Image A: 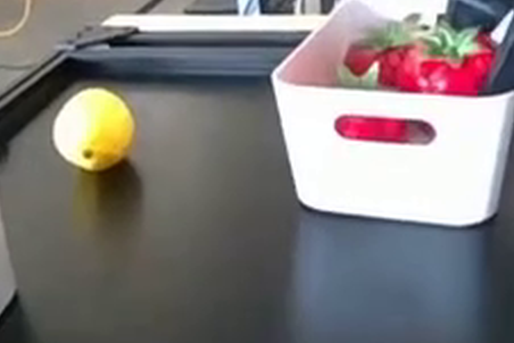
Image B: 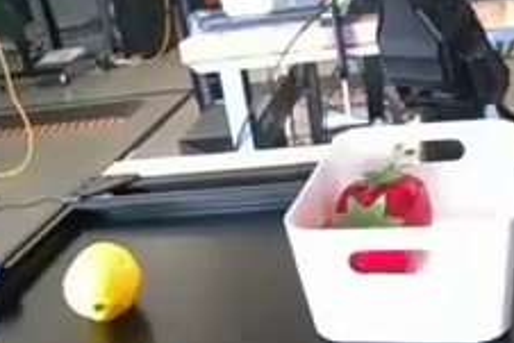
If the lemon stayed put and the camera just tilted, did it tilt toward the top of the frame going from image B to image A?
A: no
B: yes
A
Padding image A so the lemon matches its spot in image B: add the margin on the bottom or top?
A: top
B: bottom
A
